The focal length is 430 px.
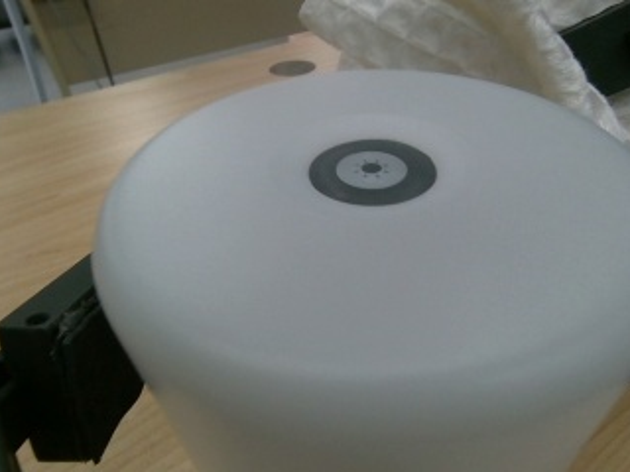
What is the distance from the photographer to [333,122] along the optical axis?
7.6cm

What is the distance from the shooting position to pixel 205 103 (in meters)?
0.395

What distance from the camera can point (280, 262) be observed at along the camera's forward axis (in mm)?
51

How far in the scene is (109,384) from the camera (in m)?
0.076

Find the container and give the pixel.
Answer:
(388, 295)

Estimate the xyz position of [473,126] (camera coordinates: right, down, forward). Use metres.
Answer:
(0.028, -0.019, 0.073)

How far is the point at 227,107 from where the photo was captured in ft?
0.264

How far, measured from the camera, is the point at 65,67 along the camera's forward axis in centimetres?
129.0

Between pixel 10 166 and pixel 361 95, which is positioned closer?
pixel 361 95

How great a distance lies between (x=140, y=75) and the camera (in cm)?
143.2

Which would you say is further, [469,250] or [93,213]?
[93,213]

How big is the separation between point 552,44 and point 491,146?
2.82 inches

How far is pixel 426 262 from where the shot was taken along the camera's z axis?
5.0 centimetres

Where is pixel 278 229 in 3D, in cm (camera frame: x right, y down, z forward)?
(-0.5, -0.1, 5.6)

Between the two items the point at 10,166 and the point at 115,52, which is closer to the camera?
the point at 10,166

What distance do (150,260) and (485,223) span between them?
42 mm

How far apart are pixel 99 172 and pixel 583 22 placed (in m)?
0.300

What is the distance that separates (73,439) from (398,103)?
82 millimetres
